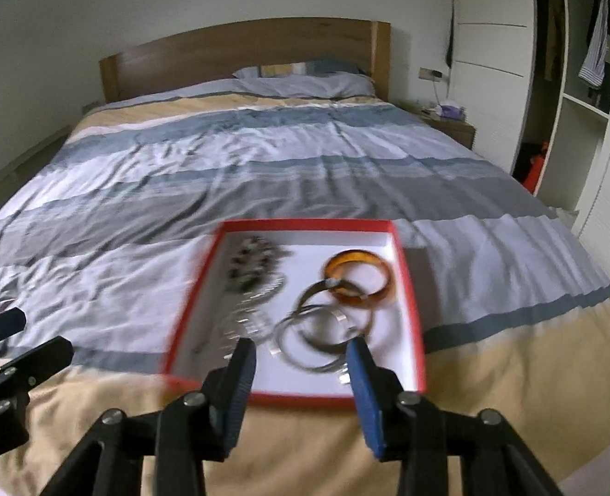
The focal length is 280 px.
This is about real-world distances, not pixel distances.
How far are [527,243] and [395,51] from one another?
1721 millimetres

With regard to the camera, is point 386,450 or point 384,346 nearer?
point 386,450

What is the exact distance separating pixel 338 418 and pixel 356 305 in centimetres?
11.6

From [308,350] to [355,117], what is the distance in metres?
0.891

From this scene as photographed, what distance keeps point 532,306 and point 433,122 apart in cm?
153.1

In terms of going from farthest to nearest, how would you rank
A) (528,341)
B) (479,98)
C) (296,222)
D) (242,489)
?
(479,98), (296,222), (528,341), (242,489)

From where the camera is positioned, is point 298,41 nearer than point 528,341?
No

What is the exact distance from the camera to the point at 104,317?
0.861 ft

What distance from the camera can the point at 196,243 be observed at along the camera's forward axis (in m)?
0.363

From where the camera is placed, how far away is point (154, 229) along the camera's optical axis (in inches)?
15.42

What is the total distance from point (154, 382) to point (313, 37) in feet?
5.903

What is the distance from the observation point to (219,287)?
0.302m

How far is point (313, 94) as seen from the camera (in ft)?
4.212

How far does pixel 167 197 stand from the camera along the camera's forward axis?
0.478 metres

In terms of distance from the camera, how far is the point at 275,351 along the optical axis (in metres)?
0.243

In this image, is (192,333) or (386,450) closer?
(386,450)

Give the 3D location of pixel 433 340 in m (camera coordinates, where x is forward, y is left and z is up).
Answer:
(0.236, -0.121, -0.085)

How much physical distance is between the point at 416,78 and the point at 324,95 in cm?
82.1

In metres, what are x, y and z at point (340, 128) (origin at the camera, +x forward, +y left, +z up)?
(0.805, -0.108, 0.366)

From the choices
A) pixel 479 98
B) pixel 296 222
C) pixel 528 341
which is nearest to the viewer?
pixel 528 341

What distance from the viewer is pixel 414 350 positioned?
20.9cm

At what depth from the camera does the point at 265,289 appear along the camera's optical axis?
29.9 centimetres

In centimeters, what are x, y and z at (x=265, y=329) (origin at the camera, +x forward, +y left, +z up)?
(26.3, 3.8, -7.7)
